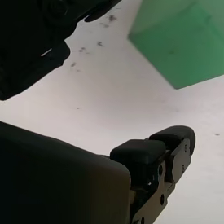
Prompt: How far away from the viewer does the spot at pixel 39,107 sit (cm)? Answer in a sentence.
Response: The range from the camera to the spot at pixel 39,107 is 36.4 centimeters.

Prompt: the depth at the spot at pixel 199,147 (cm)? Answer in a sentence.
Response: Seen from the camera, the spot at pixel 199,147 lies at a depth of 33.6 centimeters.

Prompt: distance camera the spot at pixel 142,15
Give it in cm. Answer in a sentence.
Response: In this image, the depth of the spot at pixel 142,15 is roughly 18.8 centimeters.

Prompt: Depth reading at the green block at pixel 189,34 (cm)? Answer in a sentence.
Response: In camera coordinates, the green block at pixel 189,34 has a depth of 16.5 centimeters.

Prompt: In terms of depth, which comes first from the camera: the spot at pixel 118,87 or the spot at pixel 183,8? Answer in a sentence.
Response: In this photo, of the spot at pixel 118,87 and the spot at pixel 183,8, the one closer to the camera is the spot at pixel 183,8.

